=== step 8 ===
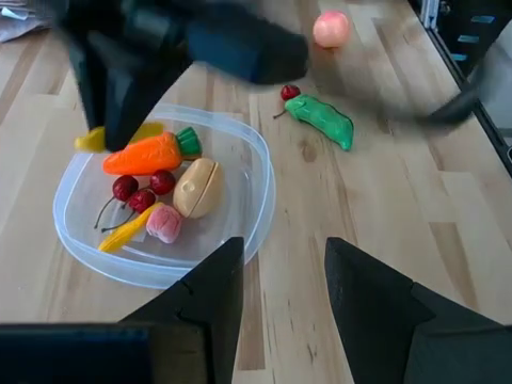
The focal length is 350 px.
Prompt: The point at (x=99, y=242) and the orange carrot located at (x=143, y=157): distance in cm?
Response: 8.5

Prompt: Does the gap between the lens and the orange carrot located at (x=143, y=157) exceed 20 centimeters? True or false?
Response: True.

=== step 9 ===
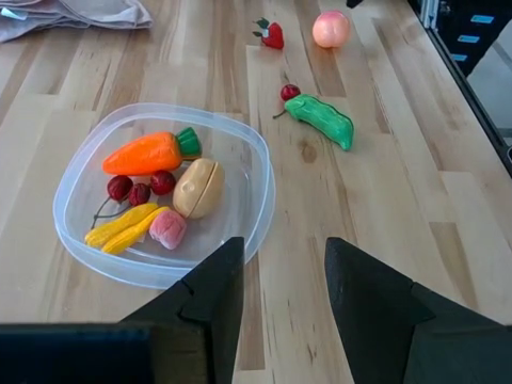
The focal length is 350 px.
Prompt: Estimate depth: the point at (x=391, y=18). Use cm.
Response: 62.0

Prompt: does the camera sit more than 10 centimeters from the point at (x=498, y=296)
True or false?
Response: True.

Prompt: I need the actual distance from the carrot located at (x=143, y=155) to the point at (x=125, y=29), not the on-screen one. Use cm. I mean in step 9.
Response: 28.0

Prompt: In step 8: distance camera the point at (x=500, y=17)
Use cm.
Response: 70.4

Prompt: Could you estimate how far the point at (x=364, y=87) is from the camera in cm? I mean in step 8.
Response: 49.0

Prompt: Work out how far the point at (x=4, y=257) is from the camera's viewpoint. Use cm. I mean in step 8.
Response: 28.8

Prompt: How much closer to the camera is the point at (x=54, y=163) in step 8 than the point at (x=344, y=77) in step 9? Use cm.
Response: 15.0

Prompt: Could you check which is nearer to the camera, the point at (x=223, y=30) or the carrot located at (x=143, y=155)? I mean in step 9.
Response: carrot located at (x=143, y=155)

